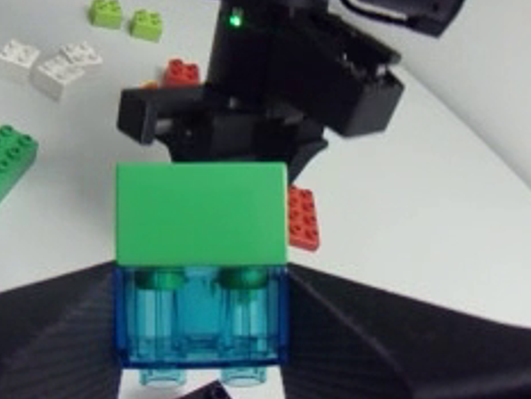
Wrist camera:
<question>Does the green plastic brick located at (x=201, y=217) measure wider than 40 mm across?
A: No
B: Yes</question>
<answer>A</answer>
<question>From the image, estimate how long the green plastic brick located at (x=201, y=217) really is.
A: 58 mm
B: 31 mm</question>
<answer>B</answer>
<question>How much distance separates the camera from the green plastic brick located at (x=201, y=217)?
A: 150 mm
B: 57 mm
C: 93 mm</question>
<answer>C</answer>
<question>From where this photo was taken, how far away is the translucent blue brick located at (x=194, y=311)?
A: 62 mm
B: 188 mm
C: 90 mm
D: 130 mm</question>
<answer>C</answer>
